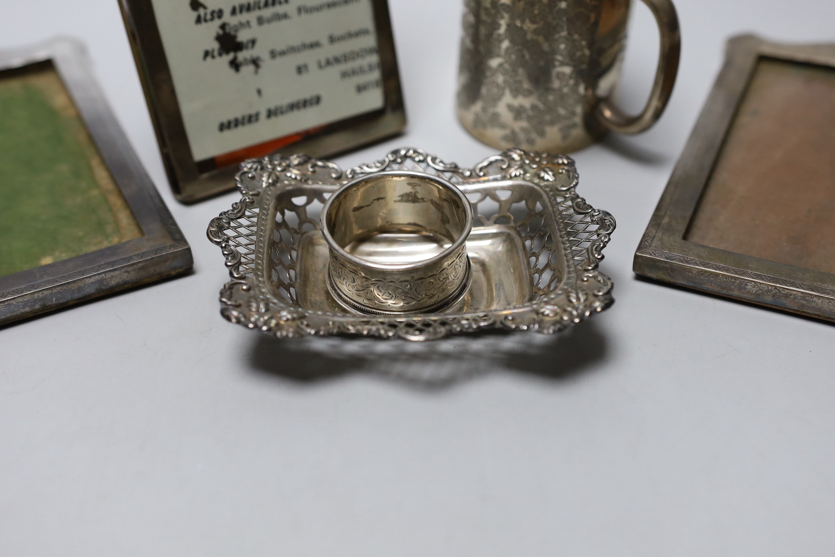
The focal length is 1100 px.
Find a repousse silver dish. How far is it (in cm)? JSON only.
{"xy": [501, 248], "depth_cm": 35.1}
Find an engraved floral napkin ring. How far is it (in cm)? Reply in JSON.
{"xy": [396, 243], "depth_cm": 35.4}
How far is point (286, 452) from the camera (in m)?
0.306
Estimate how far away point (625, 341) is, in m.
0.332
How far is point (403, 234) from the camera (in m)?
0.356
